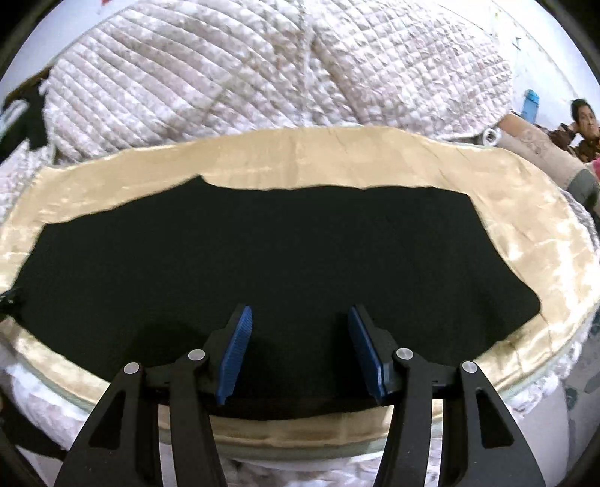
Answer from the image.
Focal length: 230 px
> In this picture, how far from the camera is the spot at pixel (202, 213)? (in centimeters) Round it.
Approx. 20 cm.
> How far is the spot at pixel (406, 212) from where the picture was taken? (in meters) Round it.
Approx. 0.19 m.
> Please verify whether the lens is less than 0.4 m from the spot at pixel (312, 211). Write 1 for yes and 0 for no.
1
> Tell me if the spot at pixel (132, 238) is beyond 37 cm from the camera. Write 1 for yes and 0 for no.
0
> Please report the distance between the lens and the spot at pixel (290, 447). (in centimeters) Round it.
Approx. 9 cm.
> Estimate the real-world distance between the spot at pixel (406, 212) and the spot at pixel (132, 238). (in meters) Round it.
Approx. 0.26 m.
